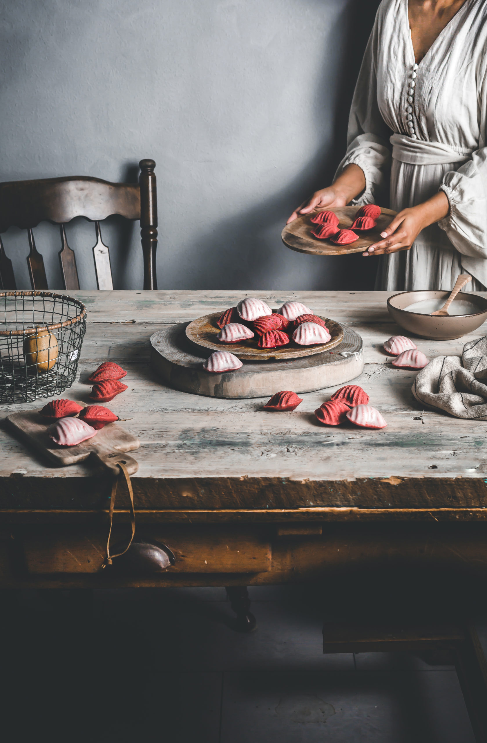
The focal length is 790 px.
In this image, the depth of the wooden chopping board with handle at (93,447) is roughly 127 centimetres.
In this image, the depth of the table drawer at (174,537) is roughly 128 centimetres.
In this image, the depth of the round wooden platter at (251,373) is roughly 145 centimetres.
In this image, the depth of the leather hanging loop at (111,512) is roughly 120 centimetres.
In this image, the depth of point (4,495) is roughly 123 centimetres.
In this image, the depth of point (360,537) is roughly 129 centimetres.
